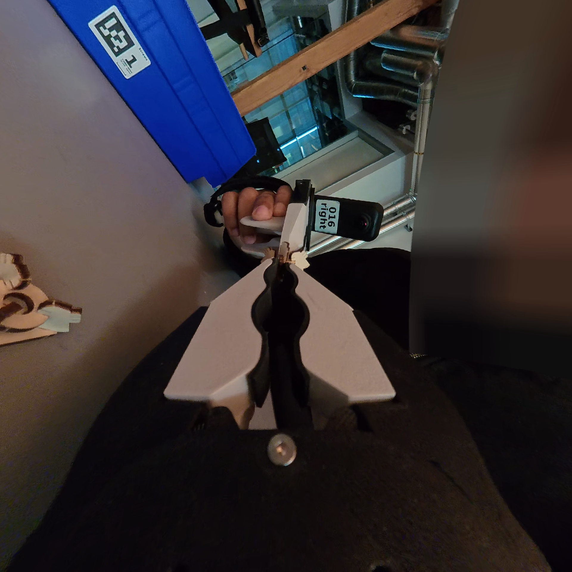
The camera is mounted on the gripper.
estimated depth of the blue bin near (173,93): 25.3 cm
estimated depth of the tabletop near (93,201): 14.3 cm
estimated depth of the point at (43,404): 7.9 cm
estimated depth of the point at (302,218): 19.6 cm
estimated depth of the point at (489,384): 23.6 cm
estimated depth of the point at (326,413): 7.3 cm
